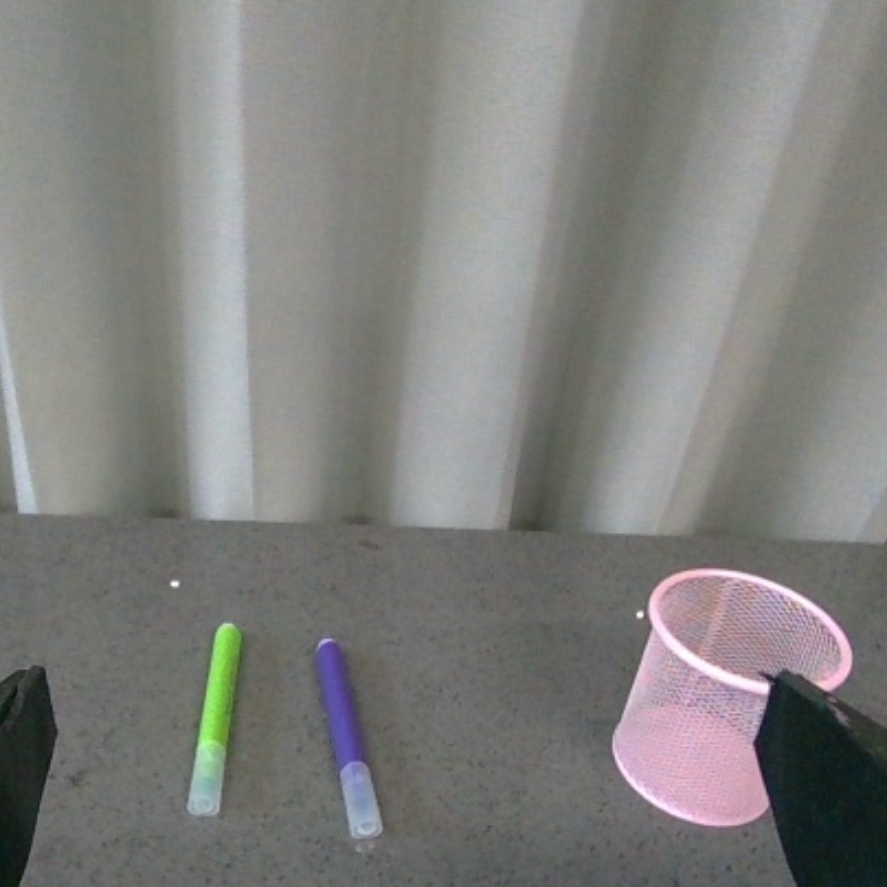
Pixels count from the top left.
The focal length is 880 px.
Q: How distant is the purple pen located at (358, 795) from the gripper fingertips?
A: ~0.344 m
